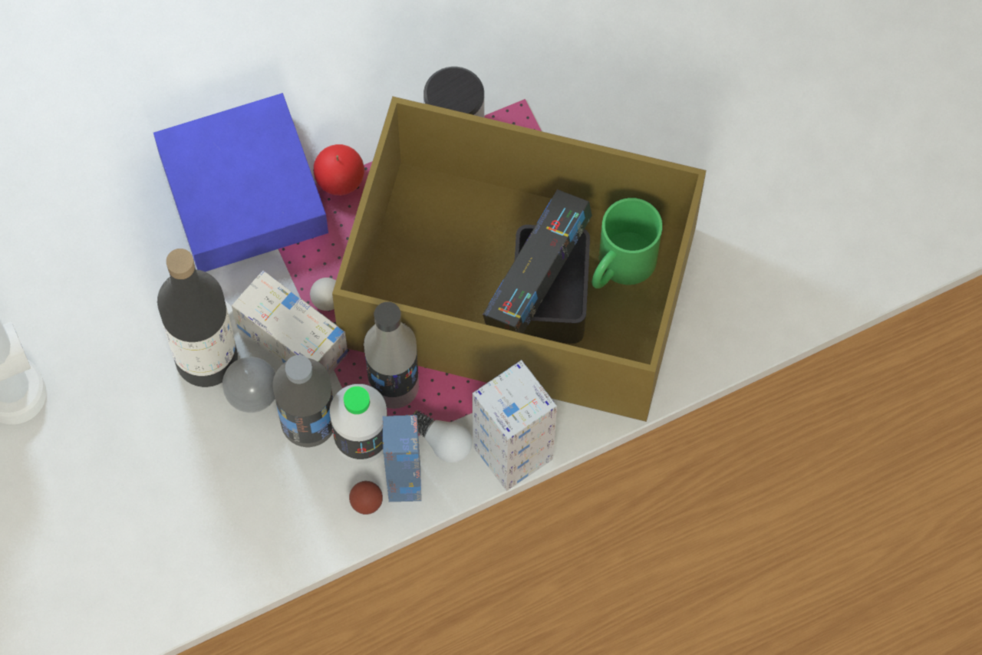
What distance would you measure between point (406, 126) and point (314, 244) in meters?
0.19

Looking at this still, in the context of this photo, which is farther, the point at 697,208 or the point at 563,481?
the point at 563,481

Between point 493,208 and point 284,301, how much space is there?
300 mm

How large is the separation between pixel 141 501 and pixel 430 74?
0.65 metres

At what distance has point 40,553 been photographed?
10.193ft

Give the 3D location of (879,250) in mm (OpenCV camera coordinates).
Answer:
(475, -94, 3249)

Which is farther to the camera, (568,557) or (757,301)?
(568,557)

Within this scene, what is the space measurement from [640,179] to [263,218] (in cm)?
45.5

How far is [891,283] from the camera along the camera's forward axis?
127.29 inches

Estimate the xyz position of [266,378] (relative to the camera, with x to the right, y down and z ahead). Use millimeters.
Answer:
(-264, 60, 3123)

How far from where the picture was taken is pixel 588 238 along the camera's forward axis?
3.17m

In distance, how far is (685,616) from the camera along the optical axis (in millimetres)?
3869

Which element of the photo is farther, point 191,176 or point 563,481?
point 563,481

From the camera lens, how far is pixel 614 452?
396.0cm

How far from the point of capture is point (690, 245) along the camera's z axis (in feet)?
10.44

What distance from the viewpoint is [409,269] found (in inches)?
127.27

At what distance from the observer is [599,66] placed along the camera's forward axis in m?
3.34
